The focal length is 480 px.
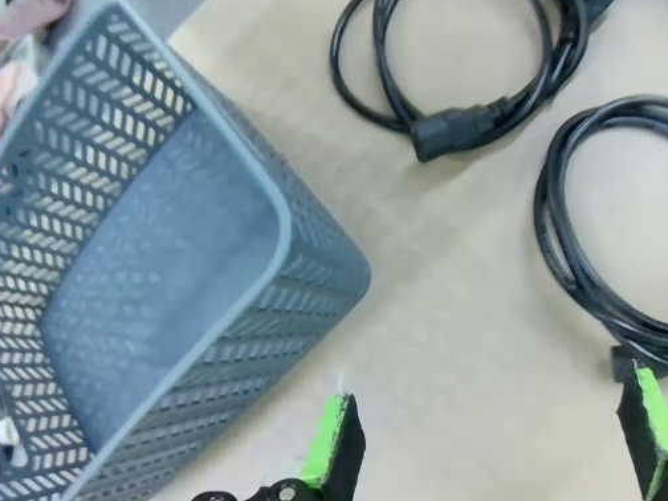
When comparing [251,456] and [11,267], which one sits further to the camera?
[11,267]

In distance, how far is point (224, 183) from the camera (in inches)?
13.21

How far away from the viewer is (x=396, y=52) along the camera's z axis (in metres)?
0.305

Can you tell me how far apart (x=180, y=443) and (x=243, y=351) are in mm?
95

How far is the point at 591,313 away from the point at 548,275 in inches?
1.58

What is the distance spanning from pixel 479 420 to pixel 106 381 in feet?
0.950

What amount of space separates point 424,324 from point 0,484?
31.8 centimetres

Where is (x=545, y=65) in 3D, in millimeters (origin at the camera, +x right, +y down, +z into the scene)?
(122, -109, 247)

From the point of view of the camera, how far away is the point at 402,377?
0.890 ft

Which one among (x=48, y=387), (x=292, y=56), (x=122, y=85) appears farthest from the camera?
(x=48, y=387)

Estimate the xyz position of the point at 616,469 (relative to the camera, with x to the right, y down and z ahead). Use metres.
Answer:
(0.156, 0.123, 0.215)

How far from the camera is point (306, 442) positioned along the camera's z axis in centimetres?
28.7

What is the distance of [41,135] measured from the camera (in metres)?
0.285

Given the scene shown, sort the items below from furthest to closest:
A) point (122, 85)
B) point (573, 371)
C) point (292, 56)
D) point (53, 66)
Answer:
point (292, 56) → point (122, 85) → point (53, 66) → point (573, 371)

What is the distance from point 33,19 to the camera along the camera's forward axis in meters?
2.008

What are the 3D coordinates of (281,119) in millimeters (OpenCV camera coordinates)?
(-38, -92, 331)

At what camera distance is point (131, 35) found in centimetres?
27.4

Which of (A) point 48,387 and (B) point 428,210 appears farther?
(A) point 48,387

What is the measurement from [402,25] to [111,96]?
208 millimetres

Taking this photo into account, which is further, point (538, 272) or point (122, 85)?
point (122, 85)

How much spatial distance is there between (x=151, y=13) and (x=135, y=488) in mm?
2041

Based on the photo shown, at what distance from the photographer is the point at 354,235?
11.66 inches

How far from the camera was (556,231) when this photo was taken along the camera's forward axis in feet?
0.777
